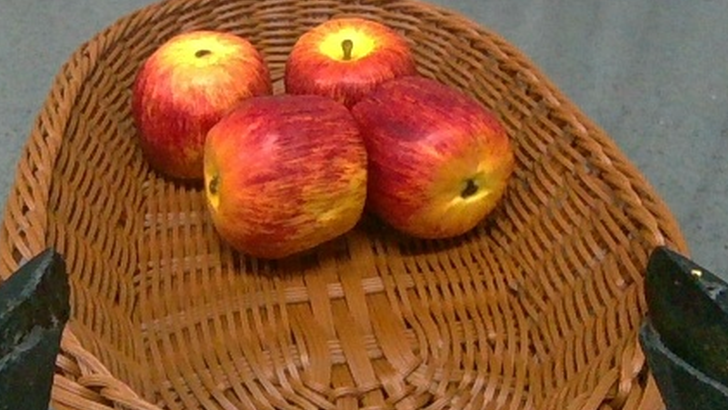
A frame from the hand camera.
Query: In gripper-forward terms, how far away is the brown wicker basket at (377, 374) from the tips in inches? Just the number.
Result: 3.6
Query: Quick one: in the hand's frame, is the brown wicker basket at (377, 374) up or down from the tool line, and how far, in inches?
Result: down: 5.4
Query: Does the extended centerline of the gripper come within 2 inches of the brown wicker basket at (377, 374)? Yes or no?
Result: no
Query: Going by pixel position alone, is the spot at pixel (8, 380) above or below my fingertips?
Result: below
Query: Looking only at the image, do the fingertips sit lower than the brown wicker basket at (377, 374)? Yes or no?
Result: no
